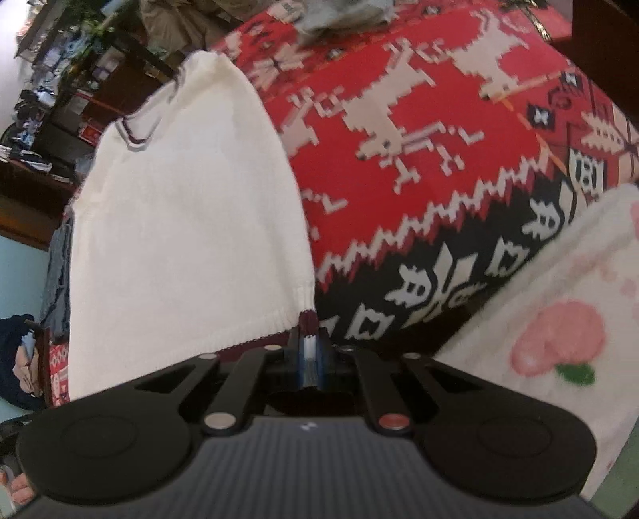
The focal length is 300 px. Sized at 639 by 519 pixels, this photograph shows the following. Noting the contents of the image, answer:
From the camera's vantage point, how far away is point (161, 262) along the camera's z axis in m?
0.278

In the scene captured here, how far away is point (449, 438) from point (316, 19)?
390 mm

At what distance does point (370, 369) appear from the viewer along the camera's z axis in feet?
0.268

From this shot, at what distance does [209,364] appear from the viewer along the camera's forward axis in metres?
0.082

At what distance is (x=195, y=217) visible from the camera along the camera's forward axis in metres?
0.267

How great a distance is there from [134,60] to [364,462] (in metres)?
1.922

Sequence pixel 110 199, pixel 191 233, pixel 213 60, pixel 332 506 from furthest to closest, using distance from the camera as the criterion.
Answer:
pixel 110 199 > pixel 213 60 > pixel 191 233 > pixel 332 506

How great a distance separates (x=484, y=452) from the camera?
0.041 metres

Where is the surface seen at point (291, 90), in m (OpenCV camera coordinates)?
(-0.019, -0.183, 0.274)

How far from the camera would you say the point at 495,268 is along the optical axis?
15.1 centimetres

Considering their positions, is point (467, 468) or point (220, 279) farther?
point (220, 279)

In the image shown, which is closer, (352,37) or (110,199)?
(352,37)

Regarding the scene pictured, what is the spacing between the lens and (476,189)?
165 mm

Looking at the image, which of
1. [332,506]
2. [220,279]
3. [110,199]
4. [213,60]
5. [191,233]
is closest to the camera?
[332,506]

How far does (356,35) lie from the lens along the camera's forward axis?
0.846ft

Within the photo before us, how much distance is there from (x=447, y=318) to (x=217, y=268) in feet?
0.583

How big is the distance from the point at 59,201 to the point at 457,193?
2756 mm

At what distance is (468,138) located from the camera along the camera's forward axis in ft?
0.572

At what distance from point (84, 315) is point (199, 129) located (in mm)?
314

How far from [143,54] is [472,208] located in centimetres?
172.1

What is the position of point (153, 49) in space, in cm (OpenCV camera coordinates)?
(-85.5, -118.7, 114.0)

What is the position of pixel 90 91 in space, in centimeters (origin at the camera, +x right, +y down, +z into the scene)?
(-135.0, -106.8, 120.7)

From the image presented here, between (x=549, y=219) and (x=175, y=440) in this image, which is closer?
(x=175, y=440)
